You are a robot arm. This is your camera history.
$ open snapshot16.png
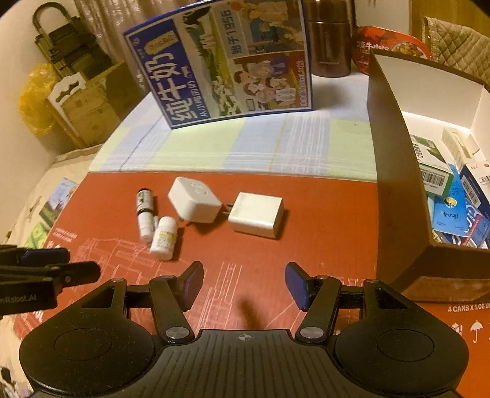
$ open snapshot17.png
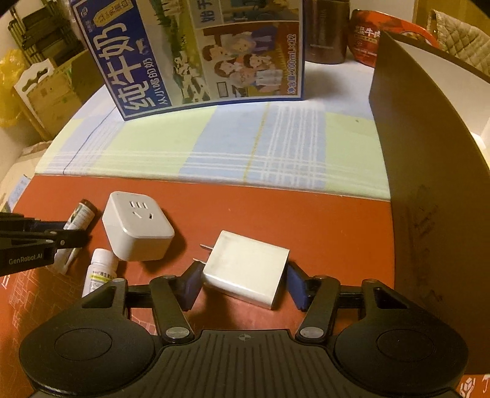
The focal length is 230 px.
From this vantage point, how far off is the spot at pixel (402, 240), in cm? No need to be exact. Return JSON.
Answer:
{"estimate_cm": 15}
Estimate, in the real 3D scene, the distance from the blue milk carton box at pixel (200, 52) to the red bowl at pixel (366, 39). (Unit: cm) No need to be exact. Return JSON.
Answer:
{"estimate_cm": 34}
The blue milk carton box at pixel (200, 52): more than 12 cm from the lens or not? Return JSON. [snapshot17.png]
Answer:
{"estimate": true}
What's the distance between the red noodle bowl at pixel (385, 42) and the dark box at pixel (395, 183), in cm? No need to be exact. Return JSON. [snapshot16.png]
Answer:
{"estimate_cm": 43}
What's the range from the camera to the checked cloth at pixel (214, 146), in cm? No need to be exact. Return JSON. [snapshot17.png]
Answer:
{"estimate_cm": 25}
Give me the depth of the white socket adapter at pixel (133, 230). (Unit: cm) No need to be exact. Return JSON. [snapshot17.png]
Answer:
{"estimate_cm": 15}
